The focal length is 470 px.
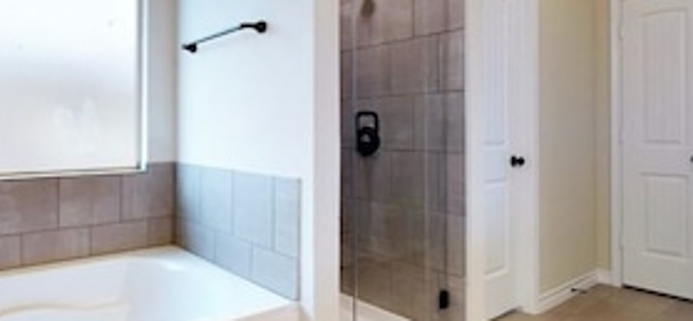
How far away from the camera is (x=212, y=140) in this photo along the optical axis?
1.92m

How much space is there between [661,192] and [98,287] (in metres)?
3.19

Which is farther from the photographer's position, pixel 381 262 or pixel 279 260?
pixel 381 262

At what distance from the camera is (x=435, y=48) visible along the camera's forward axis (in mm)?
2288

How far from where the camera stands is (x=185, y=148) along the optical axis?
2116 mm

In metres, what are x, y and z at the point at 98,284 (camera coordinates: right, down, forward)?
(-1.05, 0.52, 1.85)

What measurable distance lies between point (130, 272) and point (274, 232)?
0.78 meters

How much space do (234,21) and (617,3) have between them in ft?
8.47

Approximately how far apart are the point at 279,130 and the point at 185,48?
0.78 meters

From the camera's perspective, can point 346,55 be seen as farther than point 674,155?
No

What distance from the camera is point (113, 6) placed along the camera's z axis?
1.97 meters

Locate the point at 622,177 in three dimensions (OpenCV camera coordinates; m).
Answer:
(1.65, 0.09, 3.34)

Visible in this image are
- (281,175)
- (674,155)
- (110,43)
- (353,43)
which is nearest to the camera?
(281,175)

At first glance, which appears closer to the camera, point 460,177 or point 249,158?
point 249,158

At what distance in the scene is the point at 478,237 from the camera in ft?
7.63

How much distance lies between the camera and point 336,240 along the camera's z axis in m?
1.57

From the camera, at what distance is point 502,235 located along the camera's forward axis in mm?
2786

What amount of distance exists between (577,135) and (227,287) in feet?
7.97

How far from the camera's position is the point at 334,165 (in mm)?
1561

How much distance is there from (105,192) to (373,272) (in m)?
1.37

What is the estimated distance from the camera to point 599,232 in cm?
343

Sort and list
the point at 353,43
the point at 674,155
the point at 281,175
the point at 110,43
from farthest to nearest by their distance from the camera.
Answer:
the point at 674,155, the point at 353,43, the point at 110,43, the point at 281,175

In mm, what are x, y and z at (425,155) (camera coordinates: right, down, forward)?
(344, -34, 2376)
